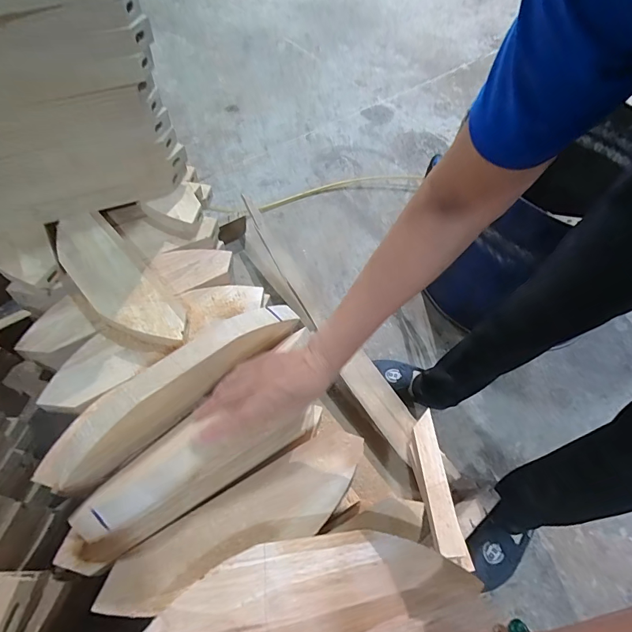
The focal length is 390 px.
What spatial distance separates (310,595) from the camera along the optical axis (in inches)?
15.22

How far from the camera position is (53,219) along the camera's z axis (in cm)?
61.8

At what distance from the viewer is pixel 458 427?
92.8 centimetres

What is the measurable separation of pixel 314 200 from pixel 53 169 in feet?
2.756

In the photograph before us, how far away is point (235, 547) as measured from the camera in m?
0.428

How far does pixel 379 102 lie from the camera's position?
66.27 inches

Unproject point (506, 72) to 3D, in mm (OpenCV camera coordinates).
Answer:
(120, -153, 244)

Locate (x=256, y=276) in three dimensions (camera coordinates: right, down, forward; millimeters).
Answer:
(-171, -114, 1114)

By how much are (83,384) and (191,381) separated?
17.0 centimetres

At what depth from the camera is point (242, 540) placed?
17.04 inches

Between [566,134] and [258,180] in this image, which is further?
[258,180]

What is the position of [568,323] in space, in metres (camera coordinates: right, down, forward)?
(0.393, 0.012, 0.601)

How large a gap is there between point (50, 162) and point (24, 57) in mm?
134

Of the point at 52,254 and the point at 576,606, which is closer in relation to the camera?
the point at 52,254

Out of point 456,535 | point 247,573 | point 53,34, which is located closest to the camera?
point 247,573

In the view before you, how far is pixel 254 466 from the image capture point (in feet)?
1.602

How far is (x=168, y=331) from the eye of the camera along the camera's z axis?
1.743 feet

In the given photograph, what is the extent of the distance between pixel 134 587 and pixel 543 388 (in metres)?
0.985

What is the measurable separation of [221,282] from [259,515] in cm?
35.5

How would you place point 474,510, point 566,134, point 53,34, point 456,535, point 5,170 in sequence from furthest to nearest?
point 474,510 → point 456,535 → point 5,170 → point 53,34 → point 566,134

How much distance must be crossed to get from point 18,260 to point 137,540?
42.6 centimetres

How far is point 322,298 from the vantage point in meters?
1.021

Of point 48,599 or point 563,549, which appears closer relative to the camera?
point 48,599
